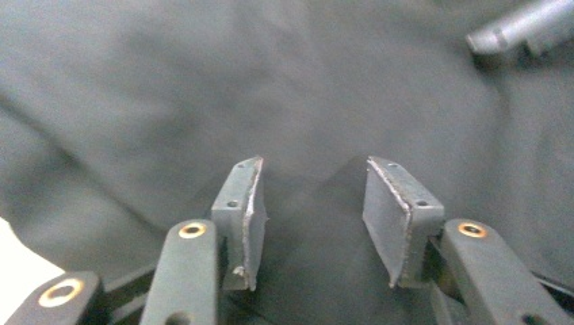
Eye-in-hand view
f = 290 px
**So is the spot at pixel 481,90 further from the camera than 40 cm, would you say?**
no

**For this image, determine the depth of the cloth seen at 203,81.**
Roughly 14.9 cm.

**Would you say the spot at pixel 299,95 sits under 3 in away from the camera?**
no

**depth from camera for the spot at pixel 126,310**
Approximately 6.0 cm.

